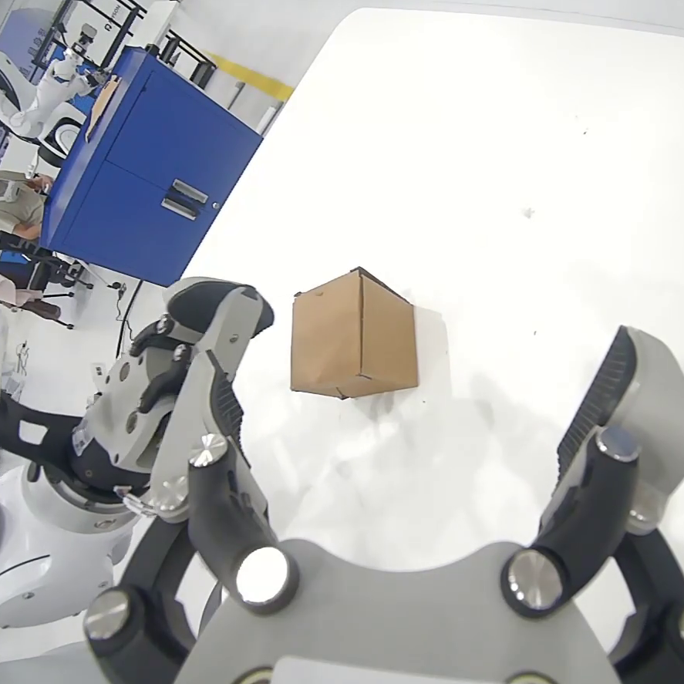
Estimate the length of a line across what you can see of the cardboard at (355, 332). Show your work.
Physical span ~ 10.9 cm
Opposite edges: (292, 337), (414, 328)
Span in the image = sqrt((414 - 292)**2 + (337 - 328)**2) = 122 px
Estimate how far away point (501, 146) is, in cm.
34.7
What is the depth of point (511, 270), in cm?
30.9
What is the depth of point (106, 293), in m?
2.713
